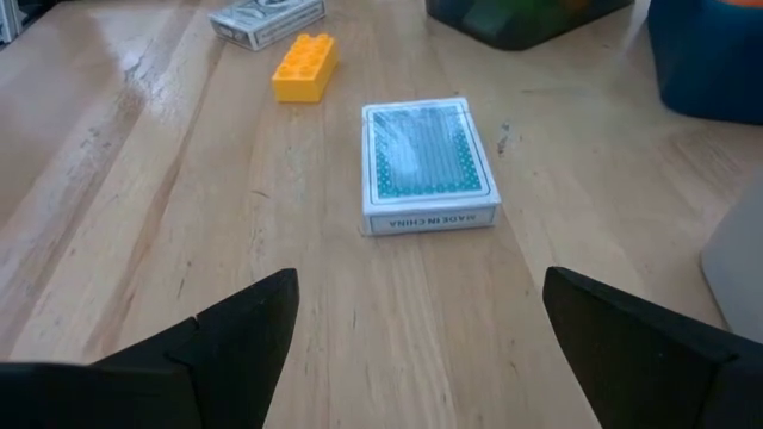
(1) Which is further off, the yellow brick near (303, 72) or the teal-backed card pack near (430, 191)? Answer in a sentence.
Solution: Comparing the teal-backed card pack near (430, 191) and the yellow brick near (303, 72), the more distant object is the yellow brick.
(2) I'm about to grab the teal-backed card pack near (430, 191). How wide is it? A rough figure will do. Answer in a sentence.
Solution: The width across the teal-backed card pack near (430, 191) works out to 6 cm.
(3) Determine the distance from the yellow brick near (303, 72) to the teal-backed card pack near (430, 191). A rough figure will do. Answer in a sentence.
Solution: A string stretched from the yellow brick near (303, 72) to the teal-backed card pack near (430, 191) would measure 14 cm.
